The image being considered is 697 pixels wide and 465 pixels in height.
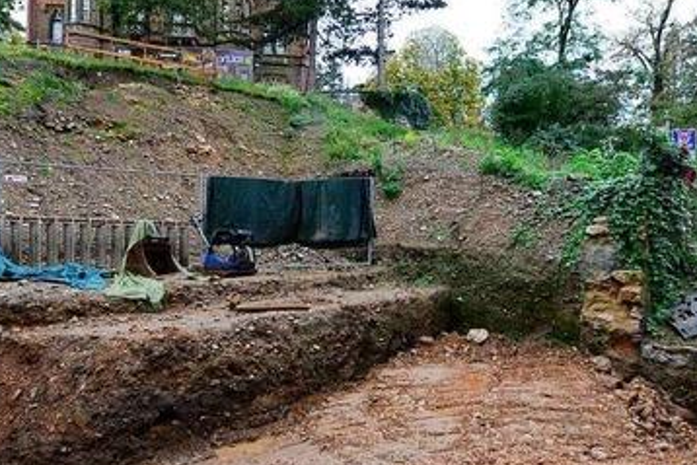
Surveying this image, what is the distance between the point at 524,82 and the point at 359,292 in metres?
12.8

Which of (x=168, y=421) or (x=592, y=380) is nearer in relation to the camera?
(x=168, y=421)

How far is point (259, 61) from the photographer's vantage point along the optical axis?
2503cm

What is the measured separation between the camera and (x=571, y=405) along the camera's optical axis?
17.4 feet

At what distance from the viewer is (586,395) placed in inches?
220

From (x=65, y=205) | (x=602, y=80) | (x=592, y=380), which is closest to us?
(x=592, y=380)

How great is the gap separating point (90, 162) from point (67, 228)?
3770 mm

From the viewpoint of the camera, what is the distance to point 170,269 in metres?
7.76

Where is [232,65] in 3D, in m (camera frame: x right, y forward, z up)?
(-3.93, 18.93, 5.64)

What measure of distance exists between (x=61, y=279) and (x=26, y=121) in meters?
6.02

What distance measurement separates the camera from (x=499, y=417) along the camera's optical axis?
198 inches

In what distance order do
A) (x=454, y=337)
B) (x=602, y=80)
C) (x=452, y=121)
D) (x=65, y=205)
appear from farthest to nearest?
(x=452, y=121) > (x=602, y=80) > (x=65, y=205) > (x=454, y=337)

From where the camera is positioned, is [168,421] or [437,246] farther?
[437,246]

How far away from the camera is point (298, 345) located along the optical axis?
18.7 ft

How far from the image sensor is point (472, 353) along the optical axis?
7.14m

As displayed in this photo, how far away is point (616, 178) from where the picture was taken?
26.1 feet

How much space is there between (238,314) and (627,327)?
14.8 feet

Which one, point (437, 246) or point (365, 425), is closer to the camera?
point (365, 425)

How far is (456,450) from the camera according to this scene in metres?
4.33

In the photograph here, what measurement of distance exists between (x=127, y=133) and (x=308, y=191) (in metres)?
4.91

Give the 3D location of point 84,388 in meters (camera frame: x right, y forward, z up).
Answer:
(-2.15, 4.46, -1.27)

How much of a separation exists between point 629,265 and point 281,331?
4.51m

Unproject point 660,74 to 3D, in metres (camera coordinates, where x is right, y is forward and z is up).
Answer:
(10.64, 19.20, 5.35)
